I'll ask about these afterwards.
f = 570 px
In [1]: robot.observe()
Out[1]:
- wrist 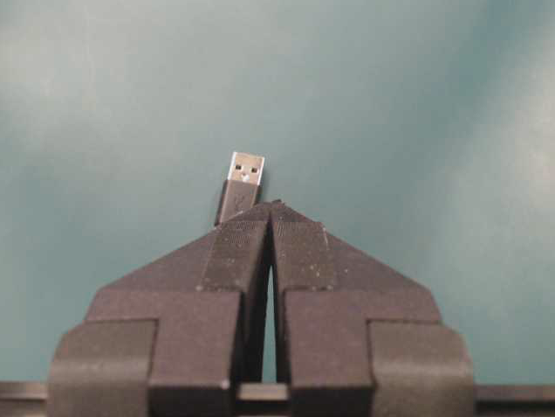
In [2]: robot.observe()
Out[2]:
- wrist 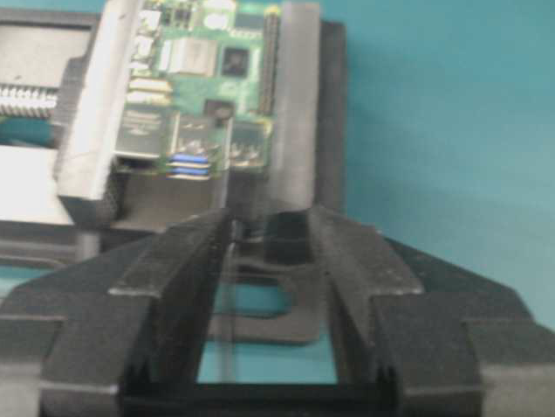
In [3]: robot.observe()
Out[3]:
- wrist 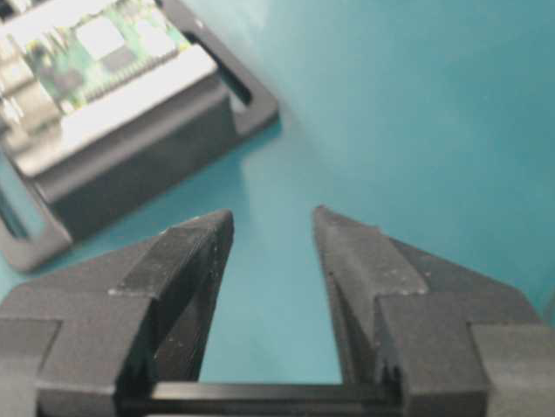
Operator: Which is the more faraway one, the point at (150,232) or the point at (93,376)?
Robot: the point at (150,232)
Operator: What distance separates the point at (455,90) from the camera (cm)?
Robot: 31.3 centimeters
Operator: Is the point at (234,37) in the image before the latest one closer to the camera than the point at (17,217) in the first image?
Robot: nope
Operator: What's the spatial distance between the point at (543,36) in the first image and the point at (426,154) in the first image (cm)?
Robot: 7.0 centimeters
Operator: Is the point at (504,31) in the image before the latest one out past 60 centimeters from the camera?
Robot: nope
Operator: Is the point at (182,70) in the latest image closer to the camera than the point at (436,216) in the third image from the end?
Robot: nope
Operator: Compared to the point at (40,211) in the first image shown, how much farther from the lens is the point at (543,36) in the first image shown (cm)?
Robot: 3.5 centimeters
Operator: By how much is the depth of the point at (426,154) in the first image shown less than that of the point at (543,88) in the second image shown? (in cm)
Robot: 10.6 centimeters
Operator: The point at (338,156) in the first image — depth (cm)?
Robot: 20.8 centimeters
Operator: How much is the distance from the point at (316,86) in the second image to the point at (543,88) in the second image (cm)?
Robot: 15.6 centimeters
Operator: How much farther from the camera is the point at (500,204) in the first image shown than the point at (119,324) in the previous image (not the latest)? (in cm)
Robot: 13.4 centimeters
